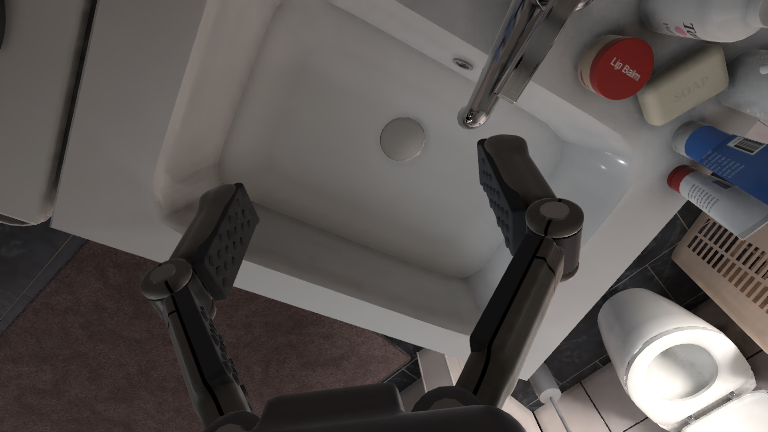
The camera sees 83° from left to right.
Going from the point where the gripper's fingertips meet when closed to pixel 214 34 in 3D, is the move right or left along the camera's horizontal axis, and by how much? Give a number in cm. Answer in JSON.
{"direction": "left", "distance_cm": 15.1}

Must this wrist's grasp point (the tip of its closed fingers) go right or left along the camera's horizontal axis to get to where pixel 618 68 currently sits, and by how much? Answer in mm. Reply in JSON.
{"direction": "right", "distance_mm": 224}

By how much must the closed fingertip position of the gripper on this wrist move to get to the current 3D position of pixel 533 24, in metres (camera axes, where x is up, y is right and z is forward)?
(0.151, 0.129, 0.225)

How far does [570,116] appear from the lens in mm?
480

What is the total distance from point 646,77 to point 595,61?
53 millimetres

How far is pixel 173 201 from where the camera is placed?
1.570 ft

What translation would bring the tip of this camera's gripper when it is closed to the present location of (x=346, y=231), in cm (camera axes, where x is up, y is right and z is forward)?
(-2.8, -4.5, 47.2)

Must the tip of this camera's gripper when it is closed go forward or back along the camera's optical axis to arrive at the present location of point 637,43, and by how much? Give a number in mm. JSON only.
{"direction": "forward", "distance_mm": 262}

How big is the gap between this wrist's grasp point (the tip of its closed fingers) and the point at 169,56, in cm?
35.3

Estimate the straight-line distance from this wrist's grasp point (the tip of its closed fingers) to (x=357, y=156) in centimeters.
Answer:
44.6

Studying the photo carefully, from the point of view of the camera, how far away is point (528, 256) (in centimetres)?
8.6

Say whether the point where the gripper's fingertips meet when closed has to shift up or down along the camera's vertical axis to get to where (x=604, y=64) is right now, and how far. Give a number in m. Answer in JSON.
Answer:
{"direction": "up", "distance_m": 0.133}

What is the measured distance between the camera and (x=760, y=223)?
1.351 feet

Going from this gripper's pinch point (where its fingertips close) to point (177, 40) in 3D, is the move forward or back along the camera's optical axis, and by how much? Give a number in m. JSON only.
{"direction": "forward", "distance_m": 0.259}

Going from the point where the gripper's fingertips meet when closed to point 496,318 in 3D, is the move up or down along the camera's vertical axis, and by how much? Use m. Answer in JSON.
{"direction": "down", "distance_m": 0.024}

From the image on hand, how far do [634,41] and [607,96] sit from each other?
0.05 meters

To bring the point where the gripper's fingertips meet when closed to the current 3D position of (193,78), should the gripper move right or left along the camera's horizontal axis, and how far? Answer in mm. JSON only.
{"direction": "left", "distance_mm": 174}

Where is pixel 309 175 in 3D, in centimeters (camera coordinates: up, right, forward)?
(5.4, -9.9, 57.4)

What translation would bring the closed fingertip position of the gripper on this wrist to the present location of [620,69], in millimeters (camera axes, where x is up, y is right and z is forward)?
(130, 226, 272)

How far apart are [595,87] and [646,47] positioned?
5.2 centimetres
